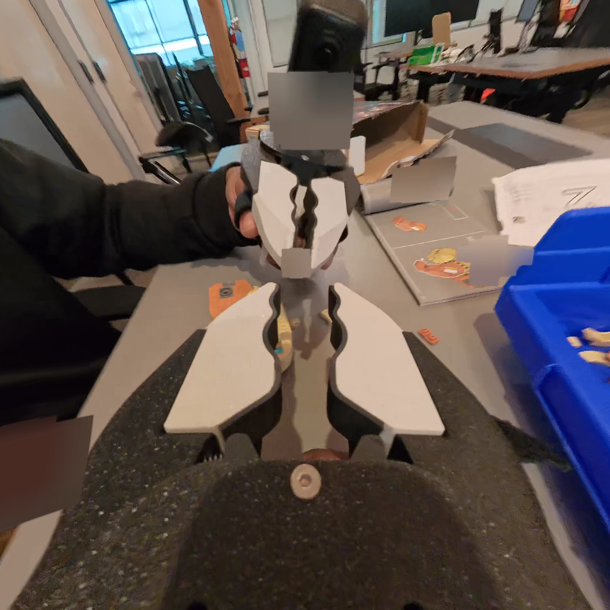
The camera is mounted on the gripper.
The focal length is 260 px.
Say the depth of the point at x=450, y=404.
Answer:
0.069 m.
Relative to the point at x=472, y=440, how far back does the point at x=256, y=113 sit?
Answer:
1.712 m.
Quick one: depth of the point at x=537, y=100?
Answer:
1.995 m.
